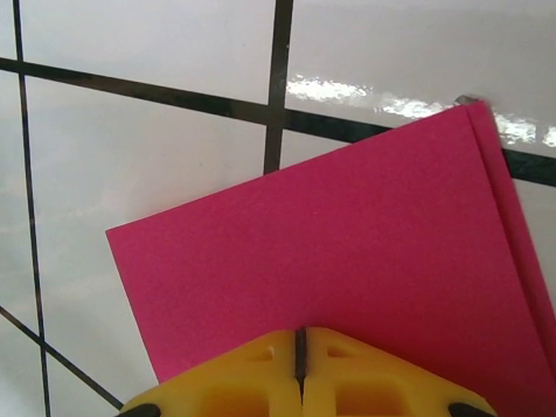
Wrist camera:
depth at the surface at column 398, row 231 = 75 millimeters
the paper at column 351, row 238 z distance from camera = 81 millimeters
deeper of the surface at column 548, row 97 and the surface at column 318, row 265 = the surface at column 318, row 265
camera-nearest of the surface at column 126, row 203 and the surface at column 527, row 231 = the surface at column 527, row 231
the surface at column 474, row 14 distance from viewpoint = 63 millimeters
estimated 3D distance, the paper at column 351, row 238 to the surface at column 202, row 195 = 39 millimeters
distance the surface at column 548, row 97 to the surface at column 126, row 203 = 101 millimeters
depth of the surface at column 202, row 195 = 105 millimeters
